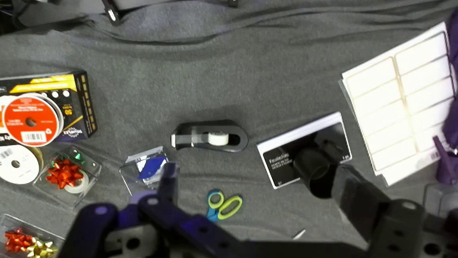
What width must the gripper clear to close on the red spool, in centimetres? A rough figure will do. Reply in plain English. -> Something like 10 centimetres.
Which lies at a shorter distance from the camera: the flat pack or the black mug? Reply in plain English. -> The nearer one is the black mug.
